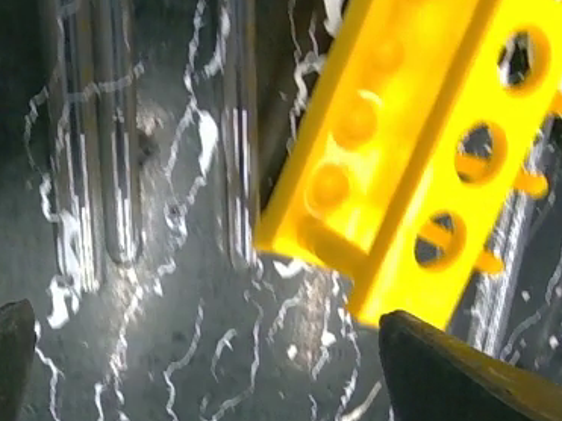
- If I wanted my jaws lined up with the slanted tube at column 118, row 49, how far would I slide sideways (cm)?
= left: 3.8
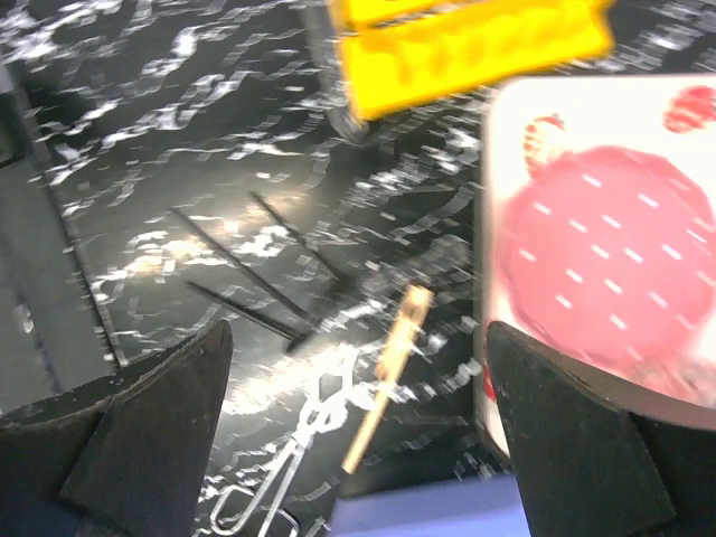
- If I wanted my jaws lined up with the yellow holed rack at column 418, row 60, how far would I slide sideways (cm)?
= right: 5.5
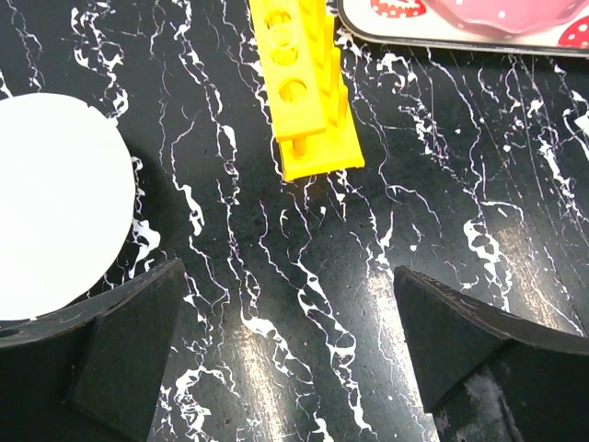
- If I wanted my jaws lined up with the yellow holed rack at column 299, row 55, how far would I slide sideways (cm)?
= right: 0.3
